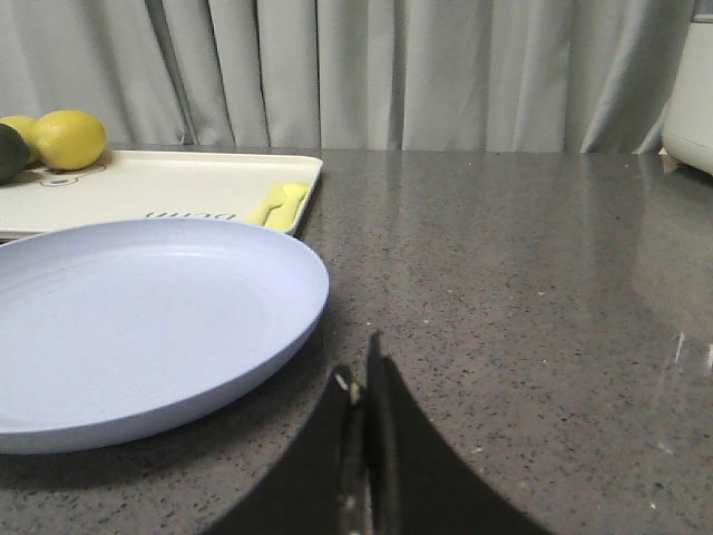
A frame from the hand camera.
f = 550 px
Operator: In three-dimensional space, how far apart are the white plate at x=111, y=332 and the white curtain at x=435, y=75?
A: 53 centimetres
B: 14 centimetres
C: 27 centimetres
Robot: A
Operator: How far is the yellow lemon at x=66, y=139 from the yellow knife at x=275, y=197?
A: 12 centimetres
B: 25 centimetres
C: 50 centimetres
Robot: B
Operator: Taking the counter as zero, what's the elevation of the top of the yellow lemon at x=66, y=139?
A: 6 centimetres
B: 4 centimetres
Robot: A
